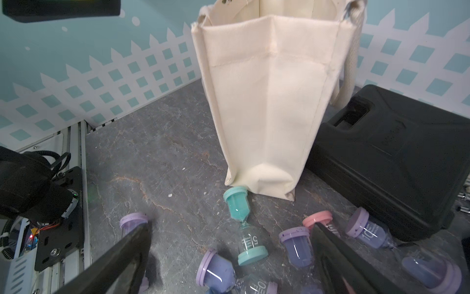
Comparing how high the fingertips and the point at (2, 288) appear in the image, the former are higher.
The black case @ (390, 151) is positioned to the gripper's right.
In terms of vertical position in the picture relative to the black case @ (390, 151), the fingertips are further down.
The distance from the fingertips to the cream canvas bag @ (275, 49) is 14.4cm.
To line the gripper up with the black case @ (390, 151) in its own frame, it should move 24.9cm to the right and 3.9cm down.
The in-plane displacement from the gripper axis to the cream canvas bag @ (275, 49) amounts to 3.8cm to the right and 9.1cm up.
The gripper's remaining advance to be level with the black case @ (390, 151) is 16.4cm.
